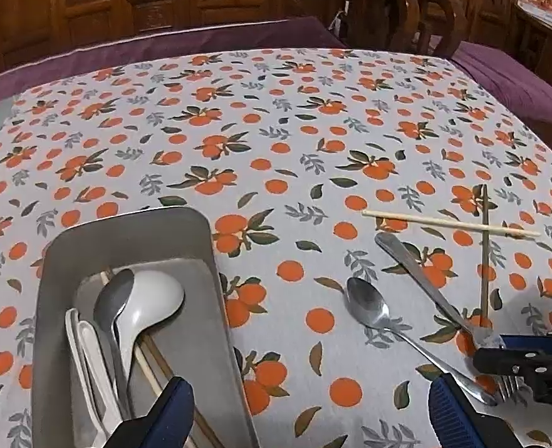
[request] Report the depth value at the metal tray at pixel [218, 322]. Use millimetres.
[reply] 264 millimetres
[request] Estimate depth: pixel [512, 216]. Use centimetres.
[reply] 36.8 centimetres
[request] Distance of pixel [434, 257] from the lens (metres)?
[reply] 0.318 metres
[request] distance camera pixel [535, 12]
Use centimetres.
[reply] 123.0 centimetres
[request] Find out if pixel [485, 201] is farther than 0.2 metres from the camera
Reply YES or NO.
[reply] YES
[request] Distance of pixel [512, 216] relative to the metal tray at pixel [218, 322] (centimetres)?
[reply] 32.9 centimetres
